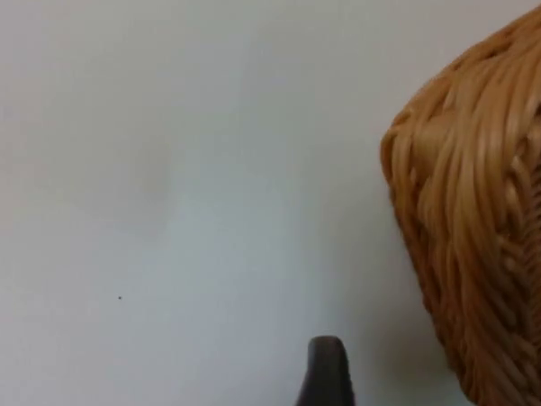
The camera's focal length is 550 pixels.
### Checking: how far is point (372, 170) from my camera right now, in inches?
7 in

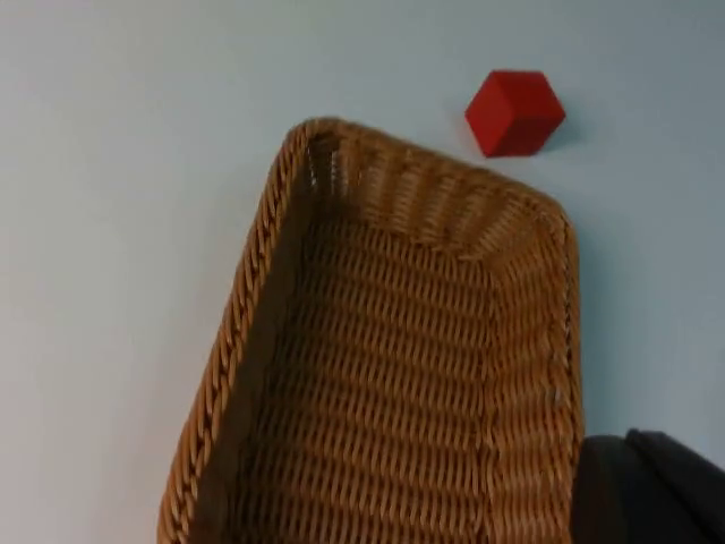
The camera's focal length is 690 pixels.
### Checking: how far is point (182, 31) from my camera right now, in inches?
21 in

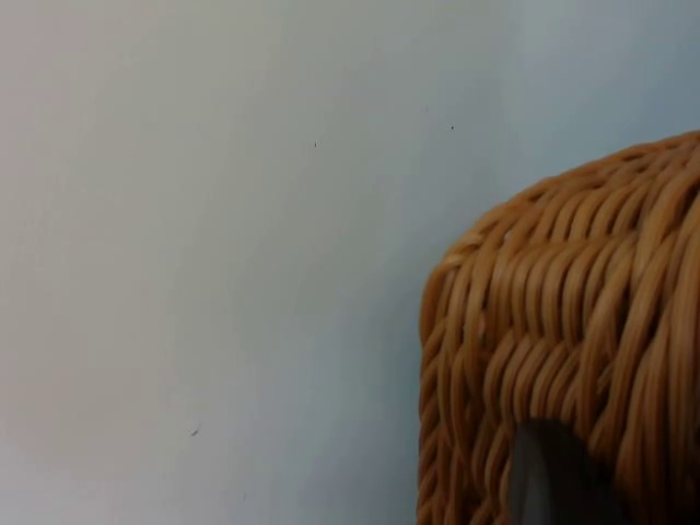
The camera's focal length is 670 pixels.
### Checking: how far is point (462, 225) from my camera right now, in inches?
15 in

